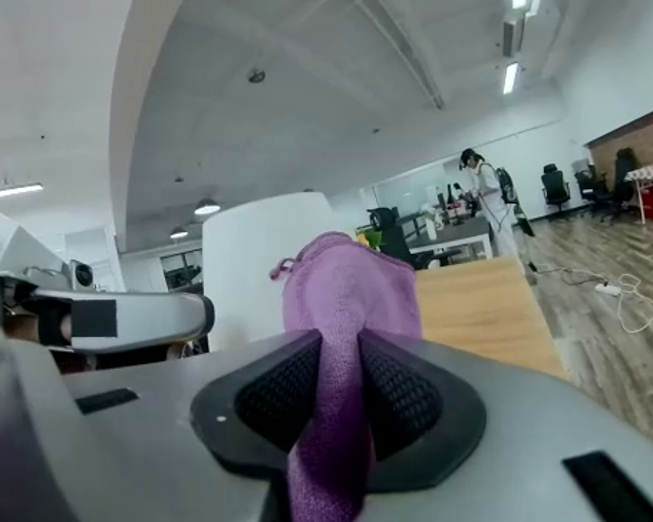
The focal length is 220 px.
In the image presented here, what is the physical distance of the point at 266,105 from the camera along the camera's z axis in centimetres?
329.1

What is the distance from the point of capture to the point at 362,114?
14.305 ft

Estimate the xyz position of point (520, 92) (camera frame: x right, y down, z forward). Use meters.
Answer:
(4.656, -3.860, 3.040)

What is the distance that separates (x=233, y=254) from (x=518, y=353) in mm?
529

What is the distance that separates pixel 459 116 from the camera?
4.201 meters

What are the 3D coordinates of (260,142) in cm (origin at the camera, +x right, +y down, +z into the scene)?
(-164.7, -282.0, 465.3)

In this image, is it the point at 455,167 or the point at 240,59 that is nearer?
the point at 240,59

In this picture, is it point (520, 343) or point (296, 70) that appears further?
point (296, 70)

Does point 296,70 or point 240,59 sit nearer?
point 240,59

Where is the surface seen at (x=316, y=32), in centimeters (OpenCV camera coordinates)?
(-18.4, -294.1, 188.6)

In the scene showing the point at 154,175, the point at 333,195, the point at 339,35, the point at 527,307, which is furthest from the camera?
the point at 333,195

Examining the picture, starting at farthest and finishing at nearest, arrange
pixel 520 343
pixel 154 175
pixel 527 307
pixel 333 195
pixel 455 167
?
pixel 333 195 → pixel 455 167 → pixel 154 175 → pixel 527 307 → pixel 520 343

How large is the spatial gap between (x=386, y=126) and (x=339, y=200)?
2.732 m

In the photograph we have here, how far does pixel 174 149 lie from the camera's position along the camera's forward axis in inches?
145.31

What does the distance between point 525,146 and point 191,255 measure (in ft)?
32.653

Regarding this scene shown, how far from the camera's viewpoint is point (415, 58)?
97.77 inches

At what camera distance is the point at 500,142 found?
12.594ft

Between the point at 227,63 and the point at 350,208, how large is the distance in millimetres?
5287

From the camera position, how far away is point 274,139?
184.48 inches

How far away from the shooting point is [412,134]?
17.003ft

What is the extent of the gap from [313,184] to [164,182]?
4548 mm

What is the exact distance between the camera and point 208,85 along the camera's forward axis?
2369mm

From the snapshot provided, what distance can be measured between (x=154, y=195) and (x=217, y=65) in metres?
4.803
